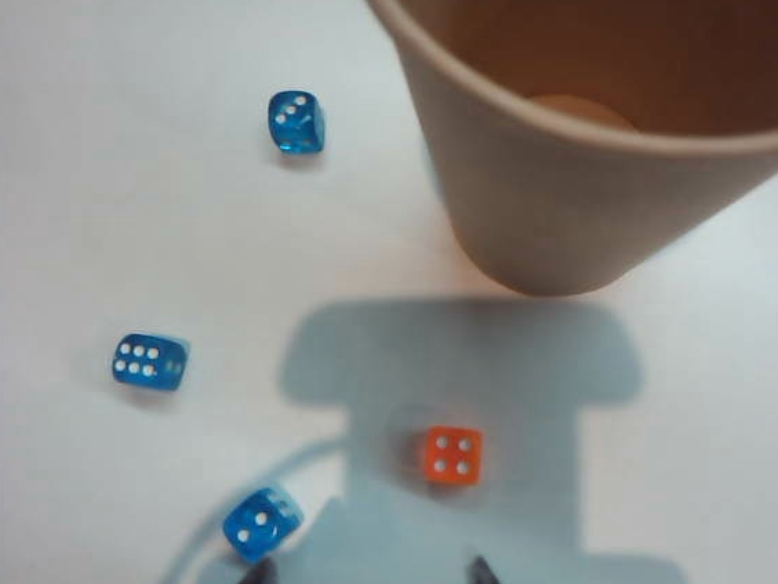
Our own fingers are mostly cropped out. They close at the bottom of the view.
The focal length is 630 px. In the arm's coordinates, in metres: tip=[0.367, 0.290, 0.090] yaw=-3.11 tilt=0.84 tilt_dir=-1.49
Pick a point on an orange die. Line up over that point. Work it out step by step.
Orange die: at (453, 449)
Going straight down, the gripper lands at: (403, 538)
Error right in the picture ≈ 0.012 m
Error up in the picture ≈ 0.019 m
Picture right, in the arm's axes = (cos(yaw), sin(yaw)) = (cos(-3.11), sin(-3.11)) = (-1.000, -0.032)
Picture up, in the arm's axes = (-sin(yaw), cos(yaw)) = (0.032, -1.000)
Move = error right × picture right + error up × picture up = 0.012 × (-1.000, -0.032) + 0.019 × (0.032, -1.000) = (-0.011, -0.019) m
New position = tip + move = (0.367, 0.290) + (-0.011, -0.019) = (0.356, 0.271) m
Length of the move = √((-0.011)² + (-0.019)²) = 0.022 m
Lined up before the move (within 0.02 m)? 0.022 ≥ 0.02, so no
